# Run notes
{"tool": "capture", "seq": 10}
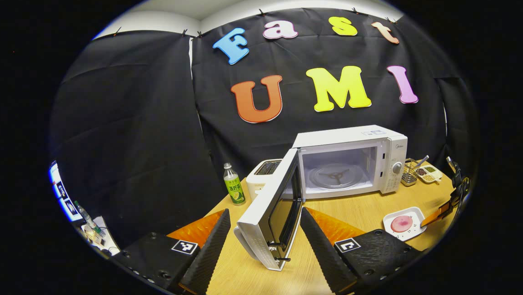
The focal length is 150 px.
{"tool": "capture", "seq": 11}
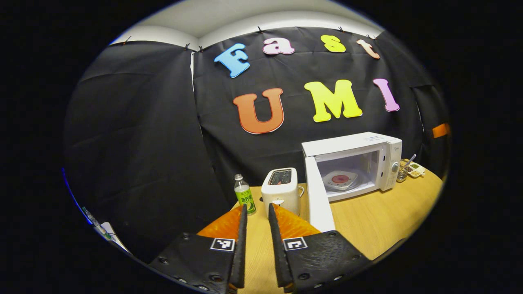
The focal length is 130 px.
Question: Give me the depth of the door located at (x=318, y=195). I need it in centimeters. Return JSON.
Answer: {"value_cm": 18.4}

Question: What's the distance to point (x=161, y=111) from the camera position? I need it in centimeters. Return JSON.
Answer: {"value_cm": 52.6}

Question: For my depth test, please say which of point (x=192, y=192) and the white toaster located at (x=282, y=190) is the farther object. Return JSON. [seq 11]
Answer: {"value": "point (x=192, y=192)"}

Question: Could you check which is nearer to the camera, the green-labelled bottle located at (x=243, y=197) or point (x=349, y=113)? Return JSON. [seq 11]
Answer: {"value": "green-labelled bottle located at (x=243, y=197)"}

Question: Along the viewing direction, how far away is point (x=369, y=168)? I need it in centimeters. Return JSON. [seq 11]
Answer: {"value_cm": 40.7}

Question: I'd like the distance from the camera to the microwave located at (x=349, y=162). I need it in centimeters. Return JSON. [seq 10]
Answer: {"value_cm": 58.9}

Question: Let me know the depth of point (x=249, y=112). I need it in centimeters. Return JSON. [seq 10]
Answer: {"value_cm": 78.4}

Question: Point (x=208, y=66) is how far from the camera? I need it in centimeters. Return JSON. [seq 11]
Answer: {"value_cm": 70.1}

